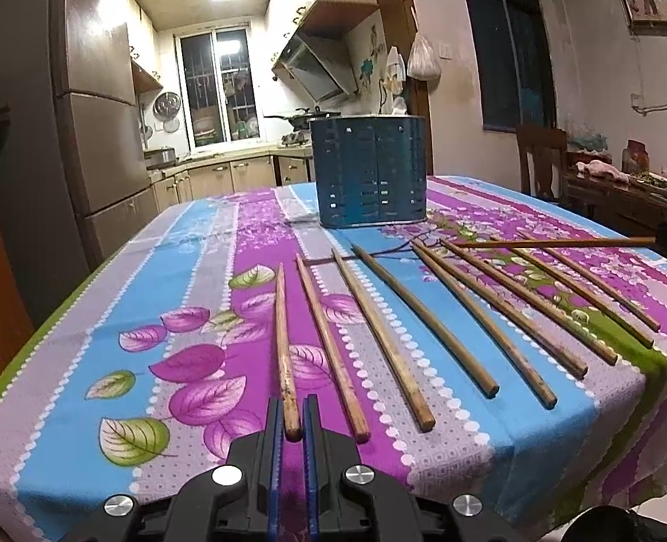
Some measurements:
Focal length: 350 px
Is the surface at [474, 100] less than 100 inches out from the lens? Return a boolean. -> True
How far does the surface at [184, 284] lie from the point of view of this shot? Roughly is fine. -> 13 inches.
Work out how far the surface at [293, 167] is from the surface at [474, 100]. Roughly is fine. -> I'd say 44 inches.
